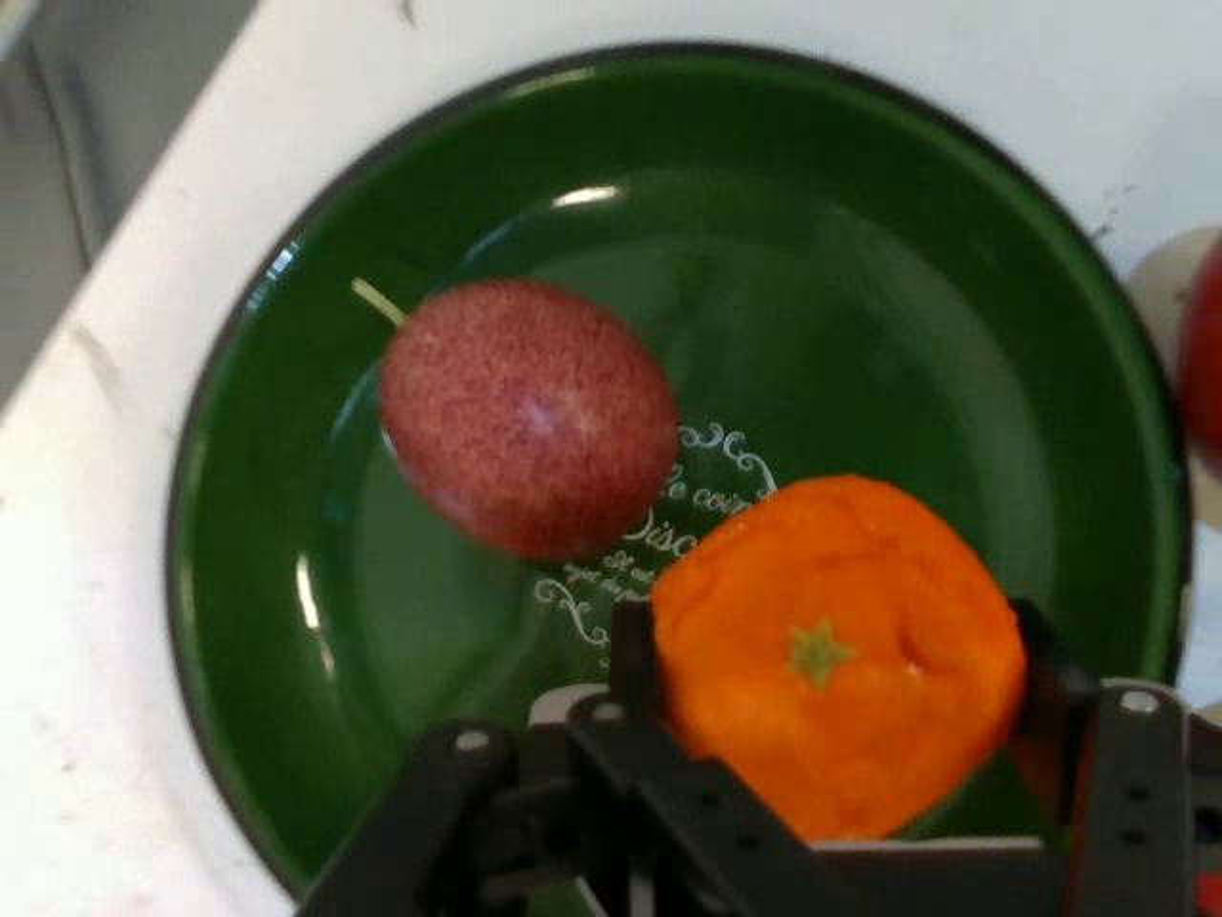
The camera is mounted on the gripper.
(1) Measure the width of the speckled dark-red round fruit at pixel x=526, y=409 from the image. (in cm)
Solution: ~6.4 cm
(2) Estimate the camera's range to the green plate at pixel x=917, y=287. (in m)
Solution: ~0.270 m
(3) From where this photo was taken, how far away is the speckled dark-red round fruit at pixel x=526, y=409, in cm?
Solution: ~22.7 cm
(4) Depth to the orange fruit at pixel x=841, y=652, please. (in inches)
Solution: ~6.2 in
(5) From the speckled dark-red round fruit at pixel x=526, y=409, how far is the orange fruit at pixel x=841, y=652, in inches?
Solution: ~3.6 in
